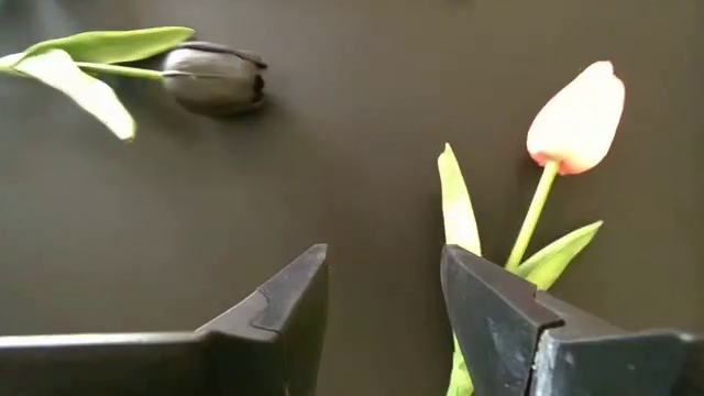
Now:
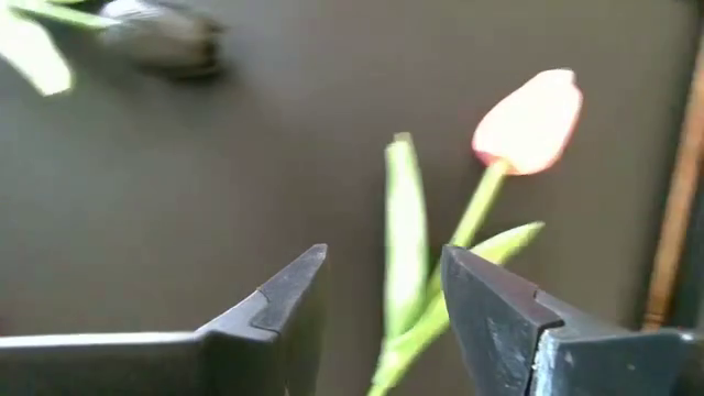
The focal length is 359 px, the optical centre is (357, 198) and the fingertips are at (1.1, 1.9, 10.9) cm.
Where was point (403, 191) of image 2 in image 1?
[453, 200]
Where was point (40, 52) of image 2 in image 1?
[109, 104]
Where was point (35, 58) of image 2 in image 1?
[107, 110]
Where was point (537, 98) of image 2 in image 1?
[585, 92]
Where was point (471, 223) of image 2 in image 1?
[530, 226]
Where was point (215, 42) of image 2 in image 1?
[262, 77]
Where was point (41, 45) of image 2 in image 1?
[109, 98]
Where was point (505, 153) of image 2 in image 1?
[561, 151]
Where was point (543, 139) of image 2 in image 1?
[595, 132]
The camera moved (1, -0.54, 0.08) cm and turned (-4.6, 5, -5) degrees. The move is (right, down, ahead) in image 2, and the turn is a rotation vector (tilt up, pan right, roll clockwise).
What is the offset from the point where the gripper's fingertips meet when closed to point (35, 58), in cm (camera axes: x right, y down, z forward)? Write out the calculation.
Match in image 1: (107, 110)
Lens distortion: small
Without the rotation = (107, 110) rotated by (4.6, -5, 5) degrees = (61, 46)
Disparity in x = 61 - 35 = 26 px
Pixels from centre = 61 - 357 = -296 px
Depth = (focal length × move right - pixels from centre × move ahead) / disparity = (359 × 1 - (-296) × 0.08) / 26 = (359 - (-23.68)) / 26 = 382.68 / 26 = 14.7 cm
Right of the camera ≈ -13.4 cm
Down from the camera ≈ -5.8 cm
Offset = (right, down, depth) - fingertips = (-13.4, -5.8, 14.7) - (1.1, 1.9, 10.9) = (-14.5, -7.7, 3.8) cm
Between the fingers? no
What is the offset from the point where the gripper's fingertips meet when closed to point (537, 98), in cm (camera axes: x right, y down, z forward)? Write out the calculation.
Match in image 1: (585, 92)
Lens distortion: small, but the parallax is too slight for a reliable depth
Estimated depth ≈ 15.7 cm
Right of the camera = (x - centre x) × depth / focal length = (537 - 357) × 15.7 / 359 = 7.9 cm
Down from the camera = (y - centre y) × depth / focal length = (98 - 198) × 15.7 / 359 = -4.4 cm
Offset = (right, down, depth) - fingertips = (7.9, -4.4, 15.7) - (1.1, 1.9, 10.9) = (6.8, -6.3, 4.8) cm
Between the fingers? no
